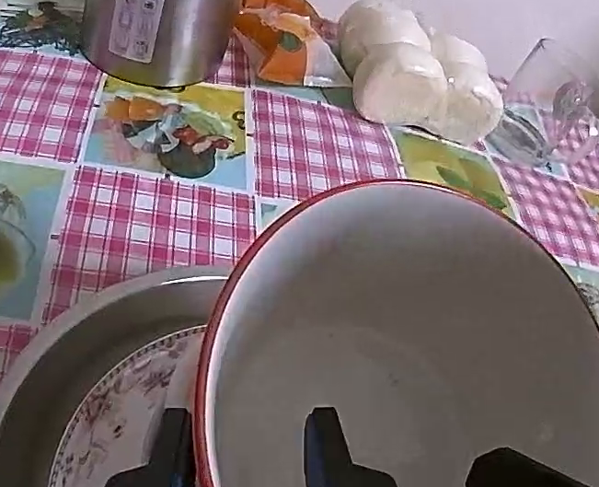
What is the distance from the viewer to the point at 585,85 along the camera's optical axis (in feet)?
1.55

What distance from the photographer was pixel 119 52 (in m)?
0.41

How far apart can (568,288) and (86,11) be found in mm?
407

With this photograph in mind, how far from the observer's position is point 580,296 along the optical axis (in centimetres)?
14.1

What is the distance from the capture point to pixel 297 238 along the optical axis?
0.430 ft

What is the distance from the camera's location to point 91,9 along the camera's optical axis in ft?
1.30

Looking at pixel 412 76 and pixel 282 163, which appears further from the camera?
pixel 412 76

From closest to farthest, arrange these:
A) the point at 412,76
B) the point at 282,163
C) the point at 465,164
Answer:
the point at 282,163, the point at 412,76, the point at 465,164

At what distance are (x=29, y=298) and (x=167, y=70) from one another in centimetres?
22.3

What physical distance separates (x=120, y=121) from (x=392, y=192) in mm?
297

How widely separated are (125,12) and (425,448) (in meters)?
0.36

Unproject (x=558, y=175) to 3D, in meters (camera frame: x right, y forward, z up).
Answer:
(0.287, 0.576, 0.078)

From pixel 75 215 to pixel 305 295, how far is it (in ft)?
0.73

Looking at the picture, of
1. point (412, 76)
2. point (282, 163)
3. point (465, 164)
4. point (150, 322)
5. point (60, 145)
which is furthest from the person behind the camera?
point (465, 164)

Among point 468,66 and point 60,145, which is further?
point 468,66

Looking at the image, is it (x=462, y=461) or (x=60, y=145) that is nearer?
(x=462, y=461)

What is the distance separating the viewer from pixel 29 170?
13.06 inches

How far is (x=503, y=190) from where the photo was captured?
1.652ft

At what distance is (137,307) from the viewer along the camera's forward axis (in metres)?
0.24

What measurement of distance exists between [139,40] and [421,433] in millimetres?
351

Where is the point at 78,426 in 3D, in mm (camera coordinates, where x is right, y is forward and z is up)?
(-82, 192, -68)

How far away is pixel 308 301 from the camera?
0.505 feet

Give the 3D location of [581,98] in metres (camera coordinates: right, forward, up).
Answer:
(0.275, 0.487, 0.142)
